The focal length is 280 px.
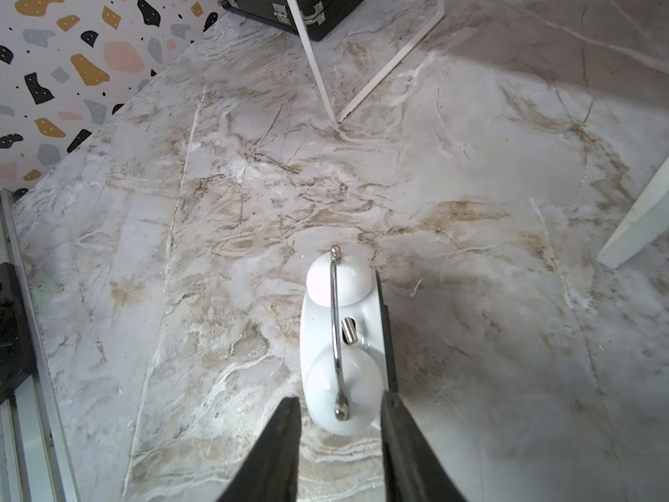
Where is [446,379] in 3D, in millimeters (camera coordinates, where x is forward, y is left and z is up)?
(195, -79, -84)

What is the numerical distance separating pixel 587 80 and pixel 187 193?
0.45 metres

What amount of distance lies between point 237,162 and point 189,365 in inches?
8.95

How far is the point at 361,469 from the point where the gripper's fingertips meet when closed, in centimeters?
12.9

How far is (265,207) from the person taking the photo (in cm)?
31.6

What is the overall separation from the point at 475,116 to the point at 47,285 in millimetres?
553

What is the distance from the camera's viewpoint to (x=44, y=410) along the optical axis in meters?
0.29

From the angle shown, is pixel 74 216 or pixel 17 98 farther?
pixel 17 98

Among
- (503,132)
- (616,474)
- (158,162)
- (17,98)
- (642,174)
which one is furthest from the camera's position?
(17,98)

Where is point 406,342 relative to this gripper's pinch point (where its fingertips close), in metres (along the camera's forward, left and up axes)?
(0.118, -0.052, -0.015)

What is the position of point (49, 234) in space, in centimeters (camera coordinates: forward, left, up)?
(42.5, 42.0, 2.2)

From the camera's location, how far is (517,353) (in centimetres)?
18.8

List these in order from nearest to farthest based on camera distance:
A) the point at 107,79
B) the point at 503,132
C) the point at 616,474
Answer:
the point at 616,474
the point at 503,132
the point at 107,79

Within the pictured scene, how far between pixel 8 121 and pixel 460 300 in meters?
0.76

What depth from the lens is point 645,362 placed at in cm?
16.6

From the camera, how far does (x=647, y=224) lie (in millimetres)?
149

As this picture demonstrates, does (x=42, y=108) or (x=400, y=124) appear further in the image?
(x=42, y=108)

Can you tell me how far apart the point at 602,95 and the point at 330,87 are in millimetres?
285

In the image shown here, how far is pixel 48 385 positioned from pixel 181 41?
621 mm

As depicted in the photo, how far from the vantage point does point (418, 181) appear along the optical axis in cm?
26.9

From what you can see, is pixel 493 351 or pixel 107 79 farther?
pixel 107 79

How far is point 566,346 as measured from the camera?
0.18m

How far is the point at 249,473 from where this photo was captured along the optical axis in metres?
0.06

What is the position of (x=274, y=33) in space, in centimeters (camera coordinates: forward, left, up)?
(47.6, 10.1, 34.4)

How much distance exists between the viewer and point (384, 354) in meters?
0.13

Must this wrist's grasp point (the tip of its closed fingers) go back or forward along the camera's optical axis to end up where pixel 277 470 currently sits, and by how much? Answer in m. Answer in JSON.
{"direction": "back", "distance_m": 0.025}

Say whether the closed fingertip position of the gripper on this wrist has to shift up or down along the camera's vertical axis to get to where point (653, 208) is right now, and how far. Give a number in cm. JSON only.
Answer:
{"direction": "up", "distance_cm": 7.1}
